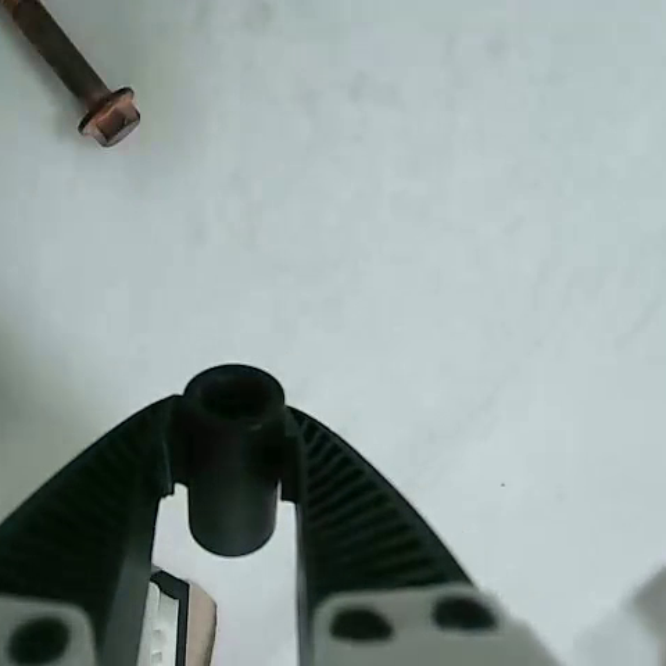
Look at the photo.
Question: The black sleeve located at (233,473) — real length?
A. 43 mm
B. 19 mm
Answer: A

Question: how wide would u say the black sleeve located at (233,473) is
A. 44 mm
B. 95 mm
C. 20 mm
Answer: C

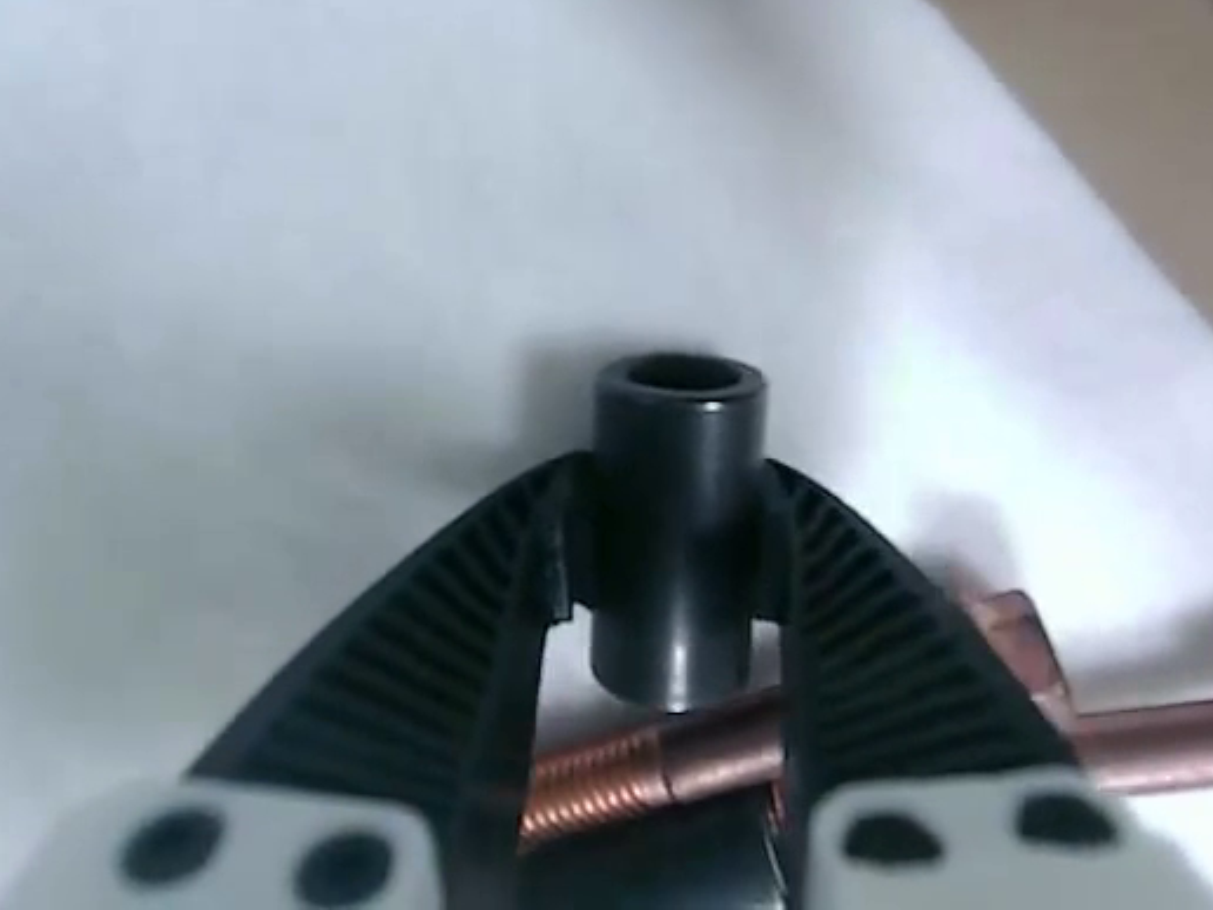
Question: The sleeve located at (678,558) — real length?
A. 61 mm
B. 43 mm
C. 85 mm
D. 31 mm
Answer: B

Question: how wide would u say the sleeve located at (678,558) is
A. 41 mm
B. 20 mm
Answer: B

